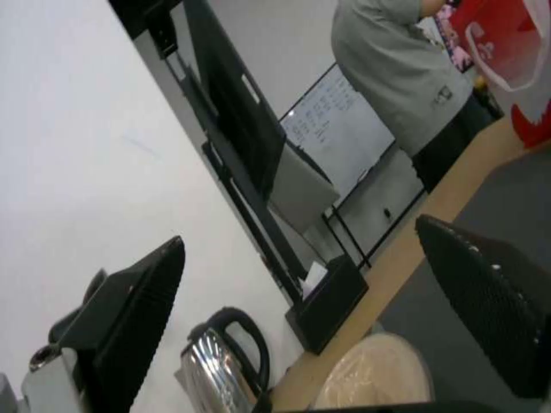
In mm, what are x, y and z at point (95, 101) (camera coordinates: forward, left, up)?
(805, 528, 238)

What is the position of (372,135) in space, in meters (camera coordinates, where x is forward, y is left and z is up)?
(3.018, -1.053, 0.602)

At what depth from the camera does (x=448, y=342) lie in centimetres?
38.0

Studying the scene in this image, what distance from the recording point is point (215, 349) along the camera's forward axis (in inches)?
25.24

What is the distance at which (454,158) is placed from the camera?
119.2 cm

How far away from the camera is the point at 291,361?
2.542 feet

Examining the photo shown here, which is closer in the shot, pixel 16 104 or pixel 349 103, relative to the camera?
pixel 16 104

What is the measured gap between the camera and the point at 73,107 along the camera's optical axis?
2.607 feet

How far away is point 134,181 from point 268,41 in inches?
119.43

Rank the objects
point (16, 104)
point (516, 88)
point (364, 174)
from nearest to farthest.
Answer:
1. point (516, 88)
2. point (16, 104)
3. point (364, 174)

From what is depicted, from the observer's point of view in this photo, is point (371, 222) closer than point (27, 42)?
No

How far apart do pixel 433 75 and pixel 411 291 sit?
0.87 m

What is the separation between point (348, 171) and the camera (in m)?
2.94

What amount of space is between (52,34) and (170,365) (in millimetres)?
803

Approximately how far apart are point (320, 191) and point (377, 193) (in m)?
1.67

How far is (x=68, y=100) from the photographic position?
2.608ft

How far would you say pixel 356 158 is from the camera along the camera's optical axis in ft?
9.73

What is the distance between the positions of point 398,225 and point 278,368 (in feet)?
9.41

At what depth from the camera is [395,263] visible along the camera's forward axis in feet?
2.43

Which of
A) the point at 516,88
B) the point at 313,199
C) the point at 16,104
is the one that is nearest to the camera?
the point at 516,88

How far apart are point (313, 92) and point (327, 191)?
4.576 feet

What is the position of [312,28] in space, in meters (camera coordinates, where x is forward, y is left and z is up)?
(3.457, -0.458, 1.697)
